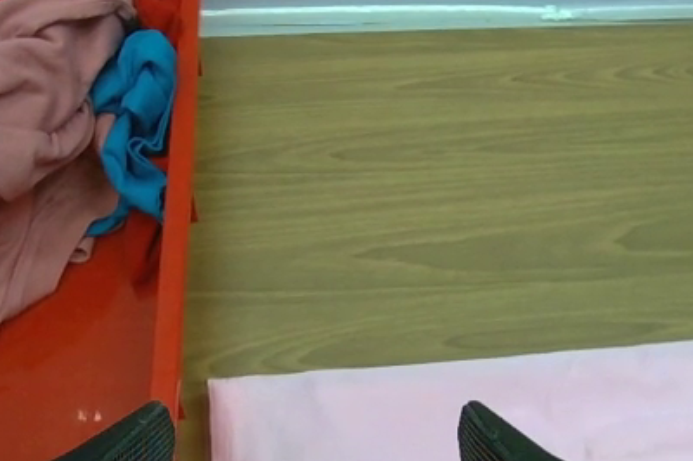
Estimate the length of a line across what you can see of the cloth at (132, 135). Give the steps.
True size ≈ 10.8 cm
Edge pixels: (131, 207), (134, 34)
Size in pixels = √((134 − 131)² + (207 − 34)²) = 173 px
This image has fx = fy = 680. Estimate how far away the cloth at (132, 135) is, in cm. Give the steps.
Distance = focal length × true size ÷ size in pixels = 680 × 10.8 ÷ 173 = 42.5 cm
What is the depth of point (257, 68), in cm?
55.8
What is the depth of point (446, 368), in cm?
43.1
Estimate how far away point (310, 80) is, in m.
0.55
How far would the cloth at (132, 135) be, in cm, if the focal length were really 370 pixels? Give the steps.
Distance = focal length × true size ÷ size in pixels = 370 × 10.8 ÷ 173 = 23.1 cm
